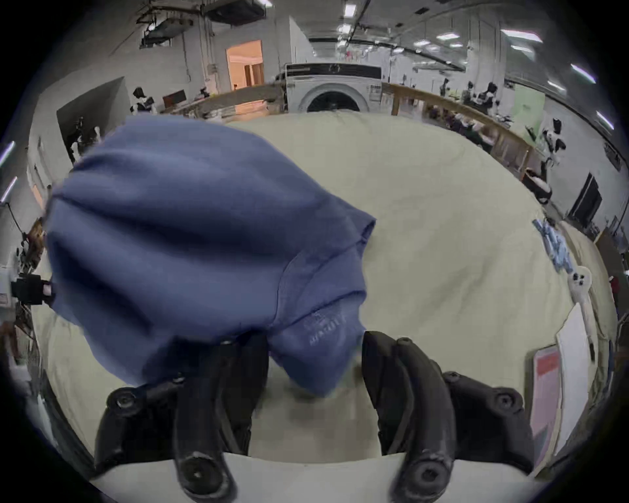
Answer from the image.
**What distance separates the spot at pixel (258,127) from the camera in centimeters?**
49.0cm.

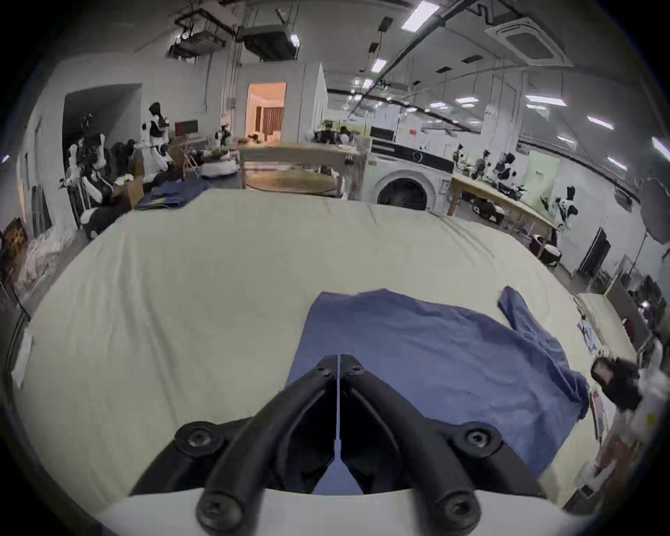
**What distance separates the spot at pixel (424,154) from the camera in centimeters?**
99.1cm.

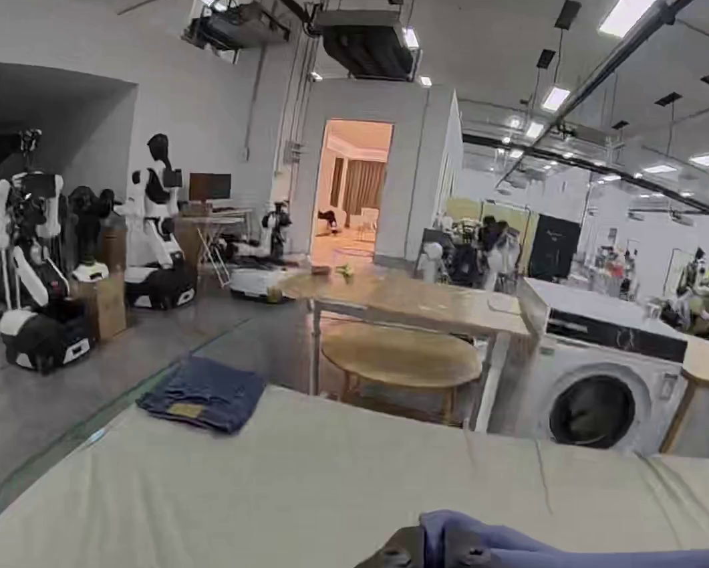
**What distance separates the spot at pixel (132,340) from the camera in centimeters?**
259.0cm.

